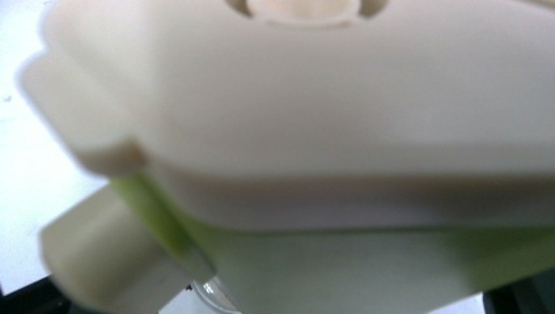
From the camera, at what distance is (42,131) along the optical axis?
183 millimetres

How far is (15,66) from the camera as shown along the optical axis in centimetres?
22.4

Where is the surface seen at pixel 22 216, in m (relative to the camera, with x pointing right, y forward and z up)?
(-0.133, 0.148, -0.031)

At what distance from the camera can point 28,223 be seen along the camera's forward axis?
0.15m

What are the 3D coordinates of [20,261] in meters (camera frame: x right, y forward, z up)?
(-0.114, 0.126, -0.047)

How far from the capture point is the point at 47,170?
0.540 feet

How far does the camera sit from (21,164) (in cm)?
16.8

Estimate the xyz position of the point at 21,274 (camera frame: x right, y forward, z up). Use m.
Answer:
(-0.107, 0.119, -0.049)

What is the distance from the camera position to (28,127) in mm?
185

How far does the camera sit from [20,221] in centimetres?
14.6

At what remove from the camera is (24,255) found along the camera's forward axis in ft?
0.42

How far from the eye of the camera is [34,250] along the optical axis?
5.05 inches
